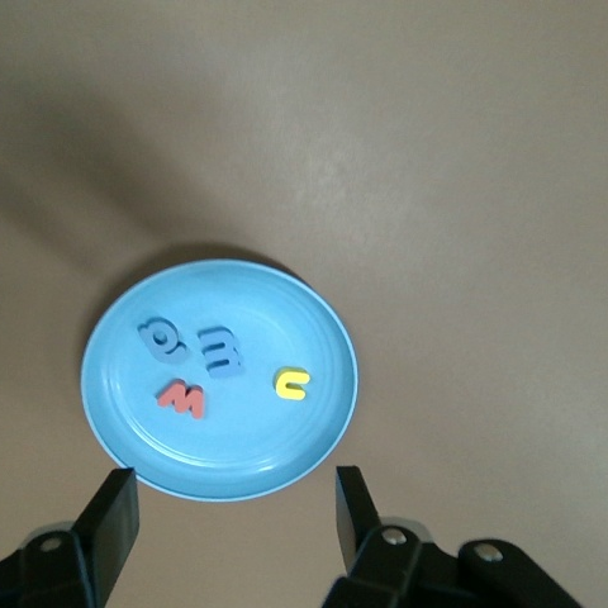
Is the width of the blue plate at (219, 379) too great for fingers that open to 400 millimeters? Format: JSON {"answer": false}
Is it left or right that the red m-shaped letter at (185, 398) needs to move in order to be horizontally centred in the image? Format: JSON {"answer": "right"}
Looking through the camera, how would the red m-shaped letter at (185, 398) have to move, left/right, up/down and forward/back, to end up at the blue plate at (219, 379)? I need it in mm. Use signs: + is right and up and forward. Format: JSON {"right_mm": 25, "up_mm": 14, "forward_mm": 2}
